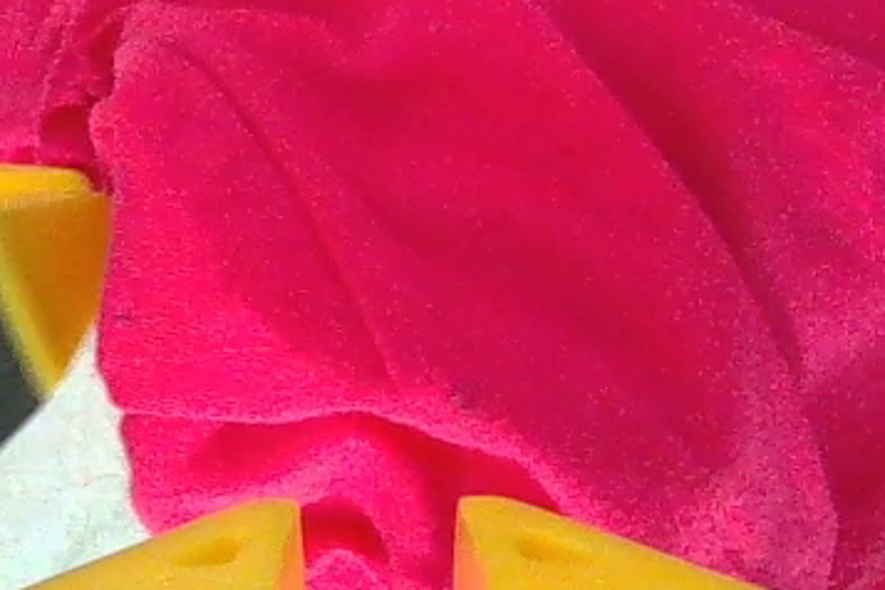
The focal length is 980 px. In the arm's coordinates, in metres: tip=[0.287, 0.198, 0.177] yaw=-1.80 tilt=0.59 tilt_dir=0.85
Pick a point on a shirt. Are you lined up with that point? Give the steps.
Shirt: at (571, 80)
Spot straight below the gripper: (612, 323)
Offset right in the image ≈ -0.013 m
Offset up in the image ≈ 0.037 m
Image right, in the arm's axes = (cos(yaw), sin(yaw)) = (cos(-1.80), sin(-1.80)) = (-0.227, -0.974)
Image up, in the arm's axes = (-sin(yaw), cos(yaw)) = (0.974, -0.227)
Move = offset right * image right + offset up * image up = -0.013 * (-0.227, -0.974) + 0.037 * (0.974, -0.227) = (0.039, 0.004) m
Goal = tip + move = (0.287, 0.198) + (0.039, 0.004) = (0.326, 0.202) m
Length of the move = sqrt(0.039^2 + 0.004^2) = 0.039 m
Lined up (within 0.02 m)? 0.039 >= 0.02, so no
